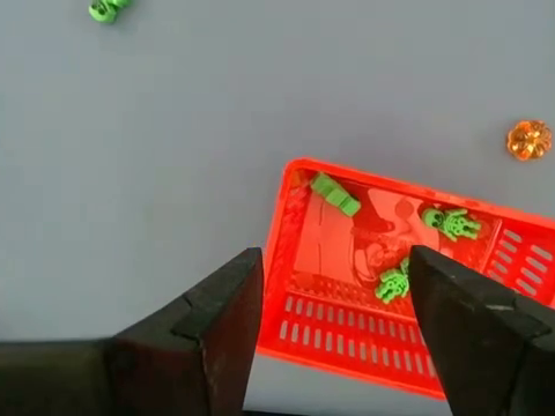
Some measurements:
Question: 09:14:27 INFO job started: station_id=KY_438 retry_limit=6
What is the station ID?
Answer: KY_438

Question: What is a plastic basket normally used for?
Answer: It is used for holding and carrying small items.

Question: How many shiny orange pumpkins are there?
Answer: One

Question: Which object lies further away from the lens, pixel (474, 142) or pixel (83, 214)? Reply in plain English.
Answer: Of pixel (474, 142) and pixel (83, 214), the one sitting further away is pixel (83, 214).

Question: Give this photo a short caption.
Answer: Gripper over a basket of green toys

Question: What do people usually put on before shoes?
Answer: Socks

